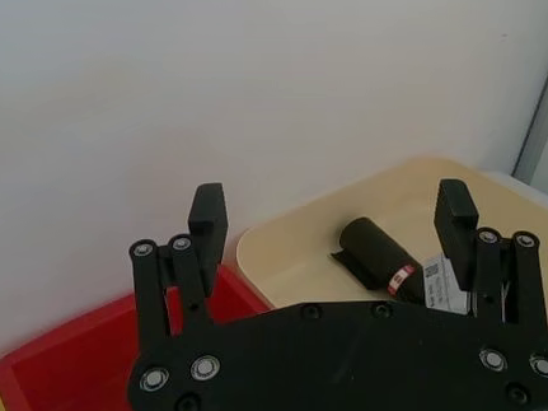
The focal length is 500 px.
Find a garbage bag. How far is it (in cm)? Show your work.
Position in the image: (374, 251)
Endpoints: (365, 286), (400, 246)
Apparent size = sqrt((400 - 365)^2 + (286 - 246)^2) = 53 px
Real size: about 5.9 cm
Depth = focal length * real size / apparent size = 500 * 5.9 / 53 = 55.7 cm
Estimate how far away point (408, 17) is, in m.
0.52
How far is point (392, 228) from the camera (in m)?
0.64
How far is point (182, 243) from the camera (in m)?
0.15
